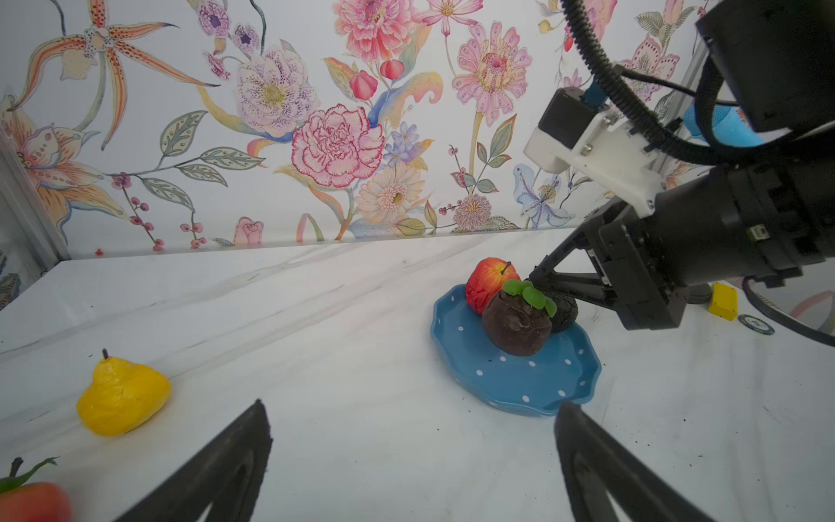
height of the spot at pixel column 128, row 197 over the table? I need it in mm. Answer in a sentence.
It's 70 mm up.

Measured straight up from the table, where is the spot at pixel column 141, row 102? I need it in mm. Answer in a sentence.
It's 197 mm up.

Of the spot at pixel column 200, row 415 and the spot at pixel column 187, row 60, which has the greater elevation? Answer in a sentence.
It's the spot at pixel column 187, row 60.

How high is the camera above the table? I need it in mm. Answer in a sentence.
It's 268 mm up.

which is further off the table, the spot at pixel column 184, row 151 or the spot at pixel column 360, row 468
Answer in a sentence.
It's the spot at pixel column 184, row 151.

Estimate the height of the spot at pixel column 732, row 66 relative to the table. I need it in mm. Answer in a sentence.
It's 282 mm up.

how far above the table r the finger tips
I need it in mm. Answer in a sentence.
The drop is 177 mm.

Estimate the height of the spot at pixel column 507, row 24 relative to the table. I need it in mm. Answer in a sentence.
It's 343 mm up.

